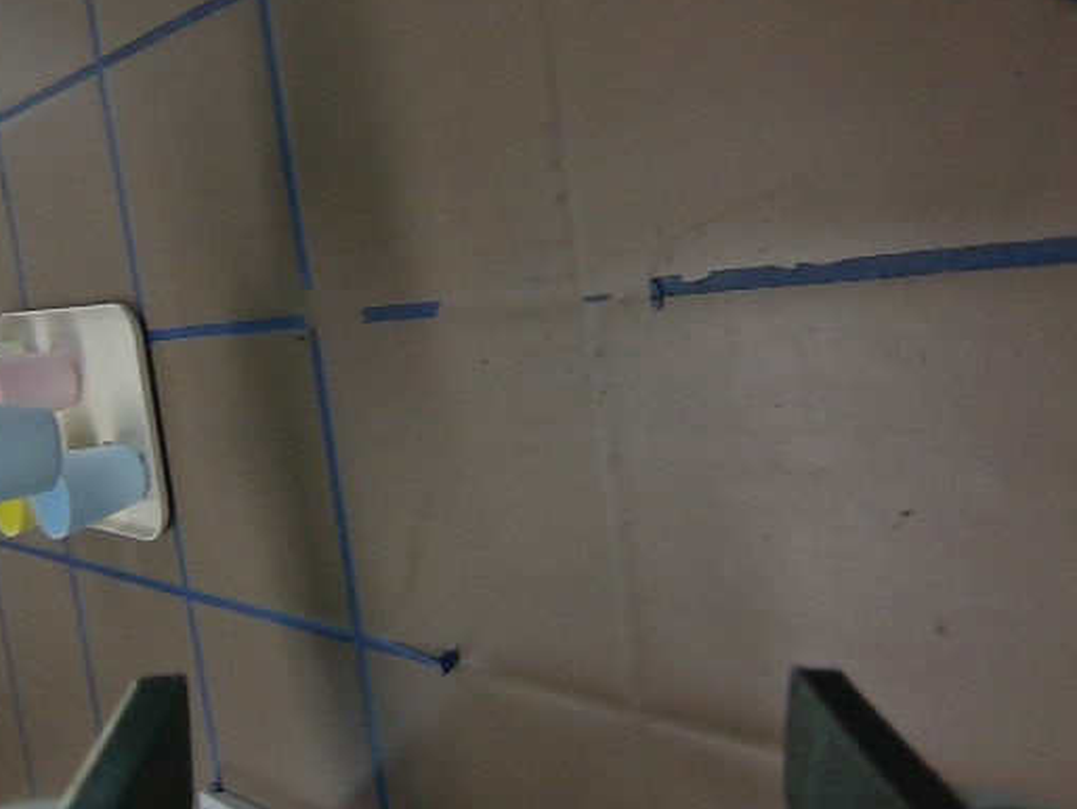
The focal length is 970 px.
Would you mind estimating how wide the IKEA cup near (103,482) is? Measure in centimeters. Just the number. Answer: 6.8
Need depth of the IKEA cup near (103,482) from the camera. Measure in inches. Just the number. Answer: 34.2
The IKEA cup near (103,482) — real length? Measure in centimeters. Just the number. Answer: 10.0
